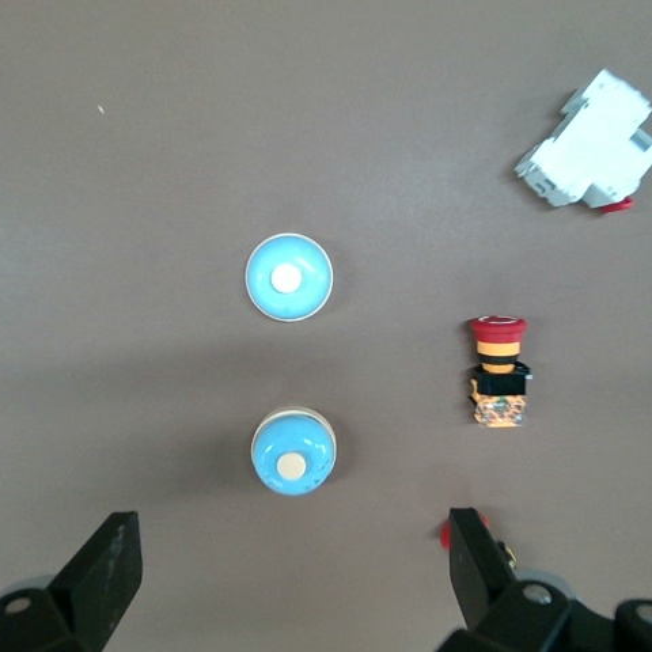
Of the gripper's right or left sides in the wrist camera view, which one lacks the white breaker?
a. right
b. left
Answer:
b. left
Panning which way, right or left, would bring the red emergency button @ column 496, row 370 through the centre of the view before it exits?
a. left
b. right
Answer:
b. right
Suppose the image is mirrored top-to-bottom; is the red emergency button @ column 496, row 370 then positioned higher in it than the white breaker?
a. yes
b. no
Answer:
a. yes
